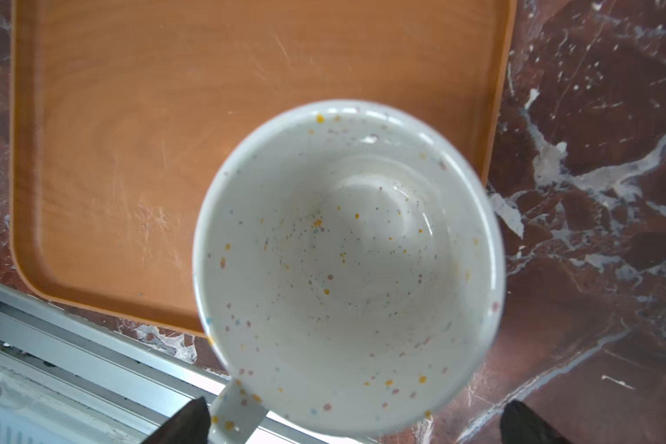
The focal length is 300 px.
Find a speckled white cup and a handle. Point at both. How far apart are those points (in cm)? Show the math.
Speckled white cup: at (348, 253), depth ~ 16.9 cm
Handle: at (237, 413), depth ~ 10.2 cm
Offset in the image plane ~ 6.3 cm
Depth offset = 16.9 - 10.2 = 6.7 cm
Straight-line distance = sqrt(offset in the image plane**2 + depth offset**2) = sqrt(6.3**2 + 6.7**2) = 9.2 cm
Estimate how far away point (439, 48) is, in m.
0.161
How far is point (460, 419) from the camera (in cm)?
17.9
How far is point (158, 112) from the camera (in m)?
0.194
